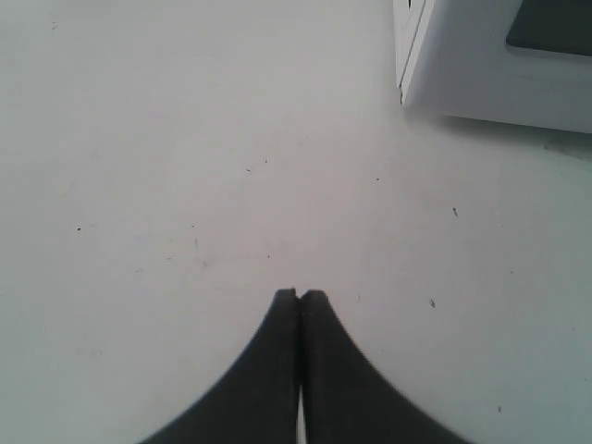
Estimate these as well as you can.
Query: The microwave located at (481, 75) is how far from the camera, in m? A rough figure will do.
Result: About 0.31 metres.
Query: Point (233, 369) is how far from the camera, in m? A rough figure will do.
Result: About 0.08 metres.
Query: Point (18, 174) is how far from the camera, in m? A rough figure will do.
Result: About 0.30 metres.
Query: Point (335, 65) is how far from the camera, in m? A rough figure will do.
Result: About 0.41 metres.
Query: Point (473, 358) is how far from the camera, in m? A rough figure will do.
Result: About 0.24 metres.
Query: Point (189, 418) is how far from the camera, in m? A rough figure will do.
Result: About 0.06 metres.
